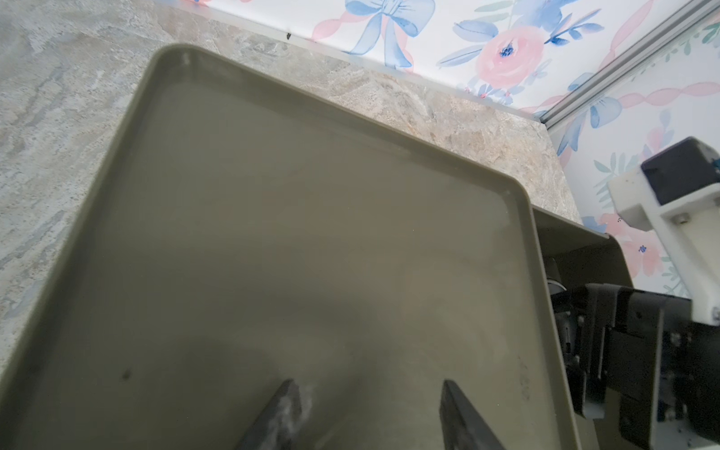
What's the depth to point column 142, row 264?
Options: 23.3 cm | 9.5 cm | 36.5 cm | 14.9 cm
9.5 cm
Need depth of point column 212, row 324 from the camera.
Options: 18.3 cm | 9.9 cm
9.9 cm
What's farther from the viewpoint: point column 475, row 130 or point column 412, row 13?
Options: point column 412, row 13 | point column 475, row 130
point column 475, row 130
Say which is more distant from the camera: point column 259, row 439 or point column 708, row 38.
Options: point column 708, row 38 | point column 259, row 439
point column 708, row 38
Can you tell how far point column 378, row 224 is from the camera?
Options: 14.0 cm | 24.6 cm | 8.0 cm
14.0 cm
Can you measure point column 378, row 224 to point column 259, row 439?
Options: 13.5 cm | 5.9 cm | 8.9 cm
8.9 cm
